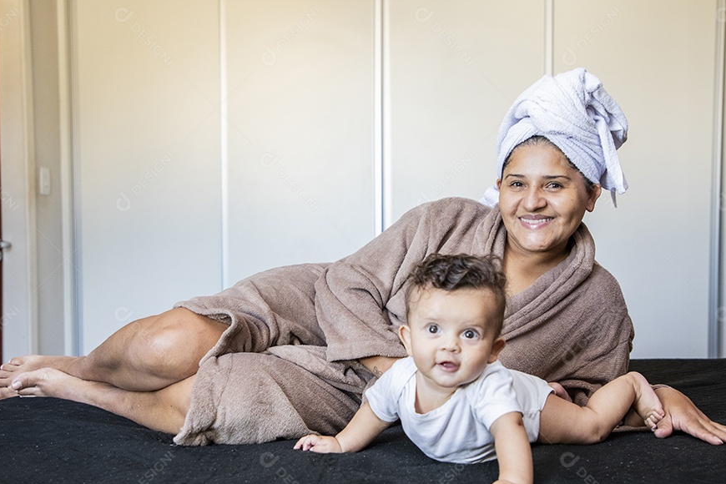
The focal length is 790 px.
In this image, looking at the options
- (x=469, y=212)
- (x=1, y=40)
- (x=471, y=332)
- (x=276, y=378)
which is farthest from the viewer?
(x=1, y=40)

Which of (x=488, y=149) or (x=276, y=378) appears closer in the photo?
(x=276, y=378)

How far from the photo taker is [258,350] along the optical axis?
168 centimetres

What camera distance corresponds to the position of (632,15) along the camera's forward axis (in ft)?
11.8

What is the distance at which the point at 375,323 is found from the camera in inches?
65.9

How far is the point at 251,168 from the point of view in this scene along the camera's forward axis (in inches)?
150

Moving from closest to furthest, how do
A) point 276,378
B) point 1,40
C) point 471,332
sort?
point 471,332
point 276,378
point 1,40

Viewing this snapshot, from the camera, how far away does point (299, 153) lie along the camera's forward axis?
3.76 metres

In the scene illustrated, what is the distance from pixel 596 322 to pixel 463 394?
0.58 m

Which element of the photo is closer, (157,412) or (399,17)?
(157,412)

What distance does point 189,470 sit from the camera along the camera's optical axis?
122 centimetres

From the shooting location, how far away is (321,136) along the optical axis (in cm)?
375

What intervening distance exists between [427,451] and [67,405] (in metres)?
0.85

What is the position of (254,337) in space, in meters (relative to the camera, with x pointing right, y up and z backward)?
(-0.23, -0.20, -1.68)

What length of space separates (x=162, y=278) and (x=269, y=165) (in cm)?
77

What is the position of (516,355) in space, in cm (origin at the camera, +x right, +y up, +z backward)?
(32, -23, -161)

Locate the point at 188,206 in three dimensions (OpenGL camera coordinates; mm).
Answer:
(-852, 173, -3845)

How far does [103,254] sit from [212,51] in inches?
44.5

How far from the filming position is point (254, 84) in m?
3.79

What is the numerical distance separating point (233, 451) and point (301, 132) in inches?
100

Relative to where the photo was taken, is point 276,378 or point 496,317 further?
point 276,378

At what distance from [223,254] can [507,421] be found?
2791mm

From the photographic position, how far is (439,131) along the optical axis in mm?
3699
